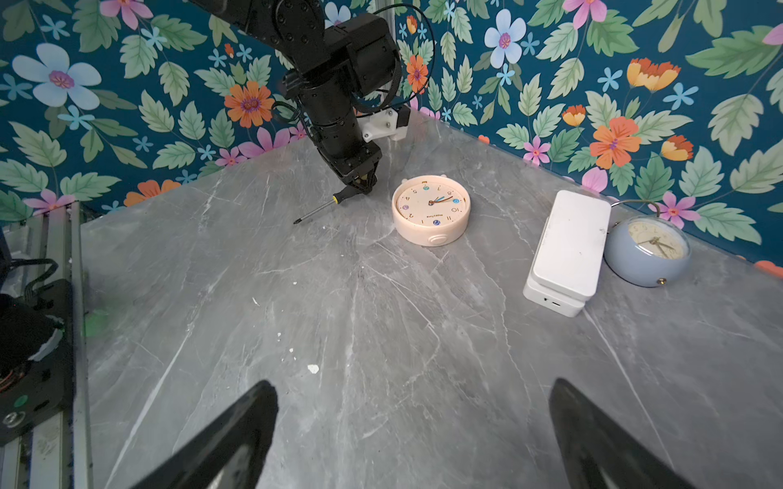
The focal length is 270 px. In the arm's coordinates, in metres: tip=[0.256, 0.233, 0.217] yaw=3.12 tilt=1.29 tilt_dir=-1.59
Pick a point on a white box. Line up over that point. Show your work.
White box: at (568, 250)
Where the gripper would land: (412, 487)
Gap right in the image ≈ 0.192 m
Gap up in the image ≈ 0.193 m
Image right, in the arm's axes = (cos(yaw), sin(yaw)) = (cos(3.12), sin(3.12)) = (-1.000, 0.022)
Image up, in the arm's axes = (-sin(yaw), cos(yaw)) = (-0.022, -1.000)
Move = gap right · image right + gap up · image up = 0.192 · (-1.000, 0.022) + 0.193 · (-0.022, -1.000) = (-0.196, -0.189) m
Goal = tip + move = (0.256, 0.233) + (-0.196, -0.189) = (0.060, 0.044) m
Distance to move = √((-0.196)² + (-0.189)²) = 0.272 m
Already lined up (within 0.02 m)? 0.272 ≥ 0.02, so no
